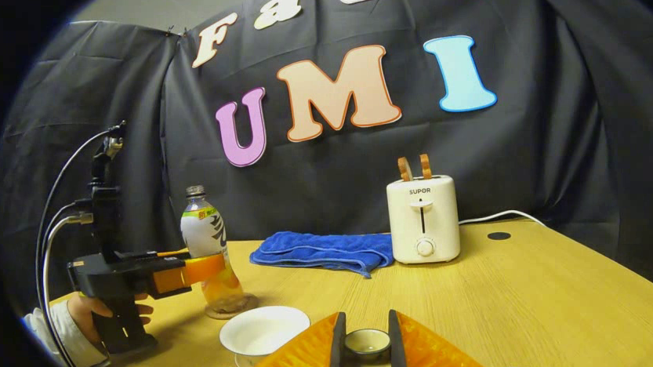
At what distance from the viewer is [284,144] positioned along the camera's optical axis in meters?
0.867

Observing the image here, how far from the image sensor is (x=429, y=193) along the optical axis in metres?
0.398

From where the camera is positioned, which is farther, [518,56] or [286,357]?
[518,56]

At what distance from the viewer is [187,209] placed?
300 mm

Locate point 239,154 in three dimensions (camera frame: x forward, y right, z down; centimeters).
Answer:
(94.7, -34.6, -13.2)

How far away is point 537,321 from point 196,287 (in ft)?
1.941

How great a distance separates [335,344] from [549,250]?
470 millimetres

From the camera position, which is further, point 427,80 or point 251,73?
point 251,73

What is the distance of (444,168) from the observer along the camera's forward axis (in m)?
0.649

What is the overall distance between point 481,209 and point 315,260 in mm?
479

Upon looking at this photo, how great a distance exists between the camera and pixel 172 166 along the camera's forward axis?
1.076 meters

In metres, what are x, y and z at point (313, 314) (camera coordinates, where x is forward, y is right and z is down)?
(0.297, -0.025, 0.200)

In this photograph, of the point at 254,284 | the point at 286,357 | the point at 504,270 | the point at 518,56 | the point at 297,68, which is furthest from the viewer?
the point at 297,68

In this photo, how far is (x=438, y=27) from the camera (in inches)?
25.52

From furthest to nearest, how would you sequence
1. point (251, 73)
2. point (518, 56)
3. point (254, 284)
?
point (251, 73) → point (518, 56) → point (254, 284)

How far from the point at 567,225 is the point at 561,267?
15.16 inches

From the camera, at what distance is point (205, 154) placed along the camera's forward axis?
1007 millimetres

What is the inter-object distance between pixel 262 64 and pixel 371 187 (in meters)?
0.725

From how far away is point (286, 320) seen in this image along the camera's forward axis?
0.189 metres

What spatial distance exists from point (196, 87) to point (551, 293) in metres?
1.474

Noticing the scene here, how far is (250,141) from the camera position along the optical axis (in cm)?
92.6

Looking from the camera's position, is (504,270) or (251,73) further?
(251,73)

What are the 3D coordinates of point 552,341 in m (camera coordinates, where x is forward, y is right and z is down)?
(0.113, 0.206, 0.166)
